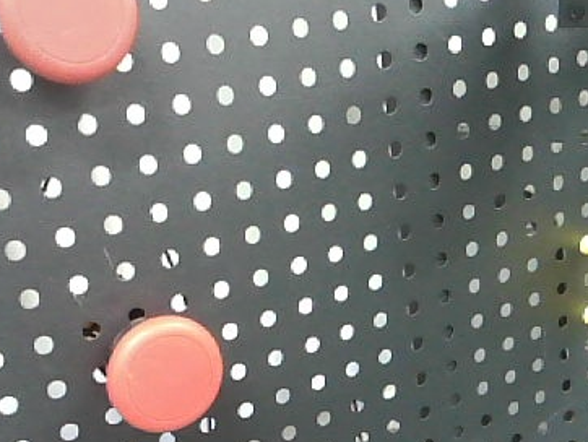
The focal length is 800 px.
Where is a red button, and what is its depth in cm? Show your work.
Position in the image: (70, 33)
Edge pixels: (2, 34), (135, 34)
Size in the image = 135 - 2 = 133 px
Actual size ~ 3.5 cm
Distance from the camera = focal length * actual size / size in the image = 800 * 3.5 / 133 = 21.1 cm
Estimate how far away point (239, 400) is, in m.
0.292
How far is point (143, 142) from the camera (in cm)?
25.1
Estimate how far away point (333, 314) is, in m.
0.301
